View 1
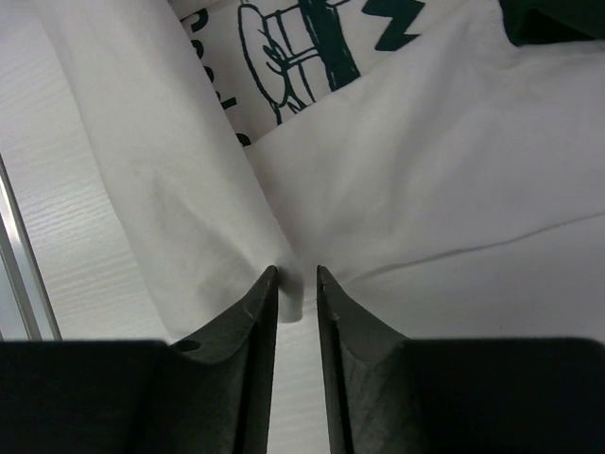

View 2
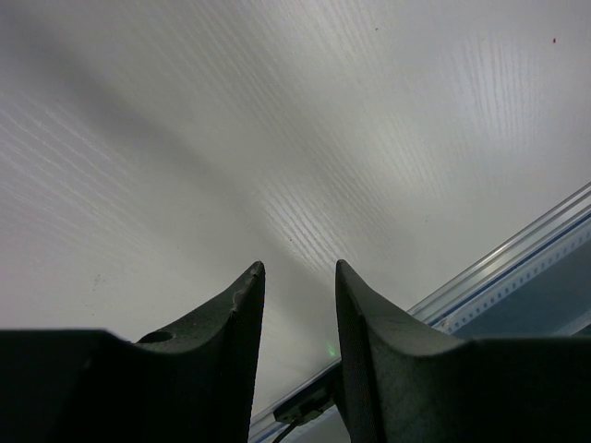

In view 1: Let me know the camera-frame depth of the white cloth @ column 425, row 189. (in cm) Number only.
17.3

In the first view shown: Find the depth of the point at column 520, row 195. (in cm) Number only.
16.4

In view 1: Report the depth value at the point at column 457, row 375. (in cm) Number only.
3.2

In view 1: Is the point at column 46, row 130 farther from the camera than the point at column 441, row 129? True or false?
true

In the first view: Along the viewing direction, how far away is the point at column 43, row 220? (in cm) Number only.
22.6

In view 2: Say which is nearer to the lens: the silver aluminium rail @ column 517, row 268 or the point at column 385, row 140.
point at column 385, row 140

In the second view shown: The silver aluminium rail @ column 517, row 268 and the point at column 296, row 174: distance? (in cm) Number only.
34.5

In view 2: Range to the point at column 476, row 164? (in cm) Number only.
28.0

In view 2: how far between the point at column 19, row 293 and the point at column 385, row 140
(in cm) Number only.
23.0

